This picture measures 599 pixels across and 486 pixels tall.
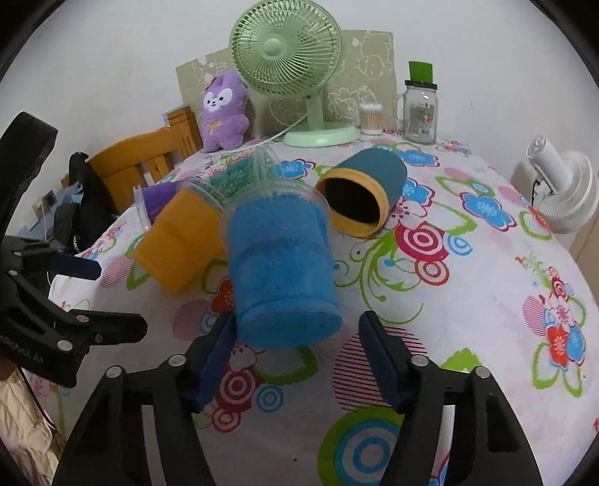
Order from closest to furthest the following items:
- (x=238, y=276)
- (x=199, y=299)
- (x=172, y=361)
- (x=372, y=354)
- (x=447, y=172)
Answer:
(x=172, y=361) → (x=372, y=354) → (x=238, y=276) → (x=199, y=299) → (x=447, y=172)

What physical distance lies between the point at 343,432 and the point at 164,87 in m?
0.844

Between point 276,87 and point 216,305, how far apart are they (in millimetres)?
386

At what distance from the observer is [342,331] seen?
0.444ft

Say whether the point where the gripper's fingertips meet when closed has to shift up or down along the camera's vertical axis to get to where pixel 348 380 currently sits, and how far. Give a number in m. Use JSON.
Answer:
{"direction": "down", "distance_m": 0.032}

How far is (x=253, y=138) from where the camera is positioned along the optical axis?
1.863 feet

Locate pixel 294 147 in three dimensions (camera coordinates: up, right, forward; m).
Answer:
(0.221, -0.006, 0.433)

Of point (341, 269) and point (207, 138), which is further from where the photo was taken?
point (207, 138)

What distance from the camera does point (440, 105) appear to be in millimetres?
428

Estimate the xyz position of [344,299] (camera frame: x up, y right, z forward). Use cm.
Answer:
(-3.0, 3.2, 15.3)

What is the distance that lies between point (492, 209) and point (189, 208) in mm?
328

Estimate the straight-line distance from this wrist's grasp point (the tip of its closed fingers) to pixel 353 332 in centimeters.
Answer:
3.5

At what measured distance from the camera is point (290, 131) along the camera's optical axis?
1.536 feet

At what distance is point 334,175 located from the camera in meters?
0.174

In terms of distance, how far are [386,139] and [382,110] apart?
0.266 ft

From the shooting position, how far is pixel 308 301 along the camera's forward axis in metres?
0.096

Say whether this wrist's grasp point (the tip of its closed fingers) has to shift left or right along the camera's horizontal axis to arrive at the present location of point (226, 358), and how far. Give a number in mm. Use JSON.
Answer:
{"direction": "left", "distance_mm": 33}

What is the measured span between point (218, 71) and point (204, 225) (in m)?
0.580

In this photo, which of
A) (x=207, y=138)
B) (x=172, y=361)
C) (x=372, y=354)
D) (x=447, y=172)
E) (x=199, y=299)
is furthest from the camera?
(x=207, y=138)

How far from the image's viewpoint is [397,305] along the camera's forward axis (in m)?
0.142

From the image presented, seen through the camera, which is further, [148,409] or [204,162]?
[204,162]

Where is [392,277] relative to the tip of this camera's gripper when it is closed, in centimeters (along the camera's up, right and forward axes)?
(2.0, 6.9, 3.0)

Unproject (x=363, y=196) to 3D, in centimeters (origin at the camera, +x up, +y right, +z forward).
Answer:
(6.1, 6.8, 22.7)

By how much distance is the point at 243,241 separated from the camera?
117 mm

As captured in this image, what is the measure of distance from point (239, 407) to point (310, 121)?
1.671 ft

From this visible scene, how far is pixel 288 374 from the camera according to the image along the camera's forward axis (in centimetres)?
11.9

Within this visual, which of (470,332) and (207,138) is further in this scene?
(207,138)
